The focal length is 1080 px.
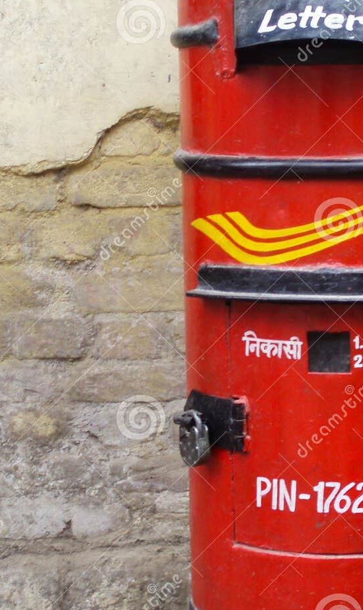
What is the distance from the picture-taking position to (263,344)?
2225 mm

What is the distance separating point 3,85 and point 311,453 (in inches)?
61.5

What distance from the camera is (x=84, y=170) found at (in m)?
3.22

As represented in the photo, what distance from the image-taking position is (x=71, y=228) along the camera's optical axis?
3.24m

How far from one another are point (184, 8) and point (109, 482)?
1570mm

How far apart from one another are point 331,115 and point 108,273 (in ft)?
4.21

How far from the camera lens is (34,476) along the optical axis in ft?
11.0

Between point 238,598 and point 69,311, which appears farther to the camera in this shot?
point 69,311

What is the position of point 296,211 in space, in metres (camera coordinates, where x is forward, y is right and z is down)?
(2.15, 0.23, -0.19)

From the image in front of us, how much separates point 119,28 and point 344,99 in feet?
4.01

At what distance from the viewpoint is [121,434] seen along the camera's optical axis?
3.32 metres

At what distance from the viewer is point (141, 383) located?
3.30 meters

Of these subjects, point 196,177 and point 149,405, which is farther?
point 149,405

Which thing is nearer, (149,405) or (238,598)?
(238,598)

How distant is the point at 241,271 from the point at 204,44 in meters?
0.48

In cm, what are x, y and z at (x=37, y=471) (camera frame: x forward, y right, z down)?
(334, -44, 51)

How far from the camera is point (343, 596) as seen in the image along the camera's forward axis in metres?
2.23

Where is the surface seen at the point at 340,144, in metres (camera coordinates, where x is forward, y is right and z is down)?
(2.12, 0.31, -0.32)

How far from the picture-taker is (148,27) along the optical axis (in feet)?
10.3

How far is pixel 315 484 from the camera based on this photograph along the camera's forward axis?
220 cm

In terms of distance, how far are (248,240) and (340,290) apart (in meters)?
0.22
